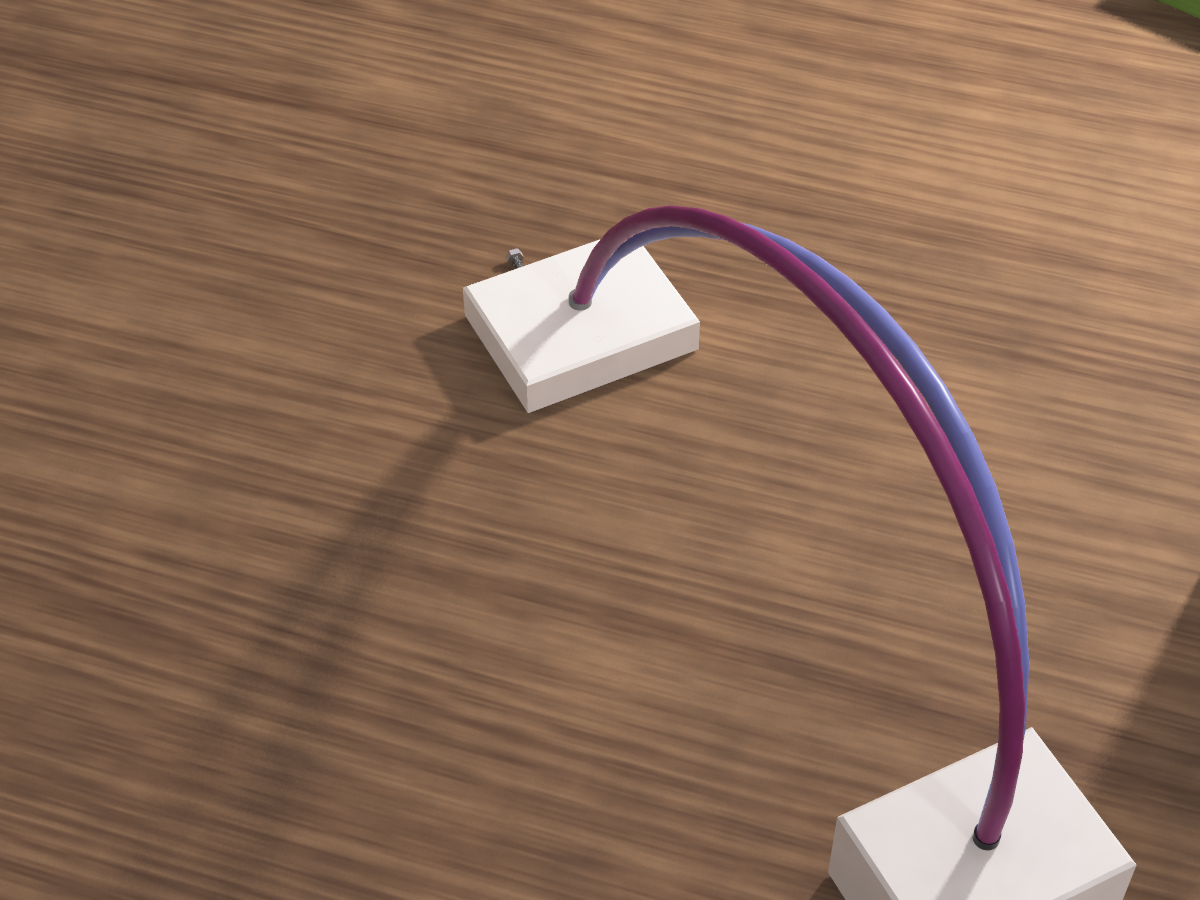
lens-to-spot at column 836, row 558 distance: 1081 mm
estimated depth of the spot at column 1088, row 867: 897 mm
distance from camera to the spot at column 376, row 381: 1167 mm
the spot at column 568, row 570 depth: 1076 mm
camera range to the spot at column 89, row 346: 1186 mm
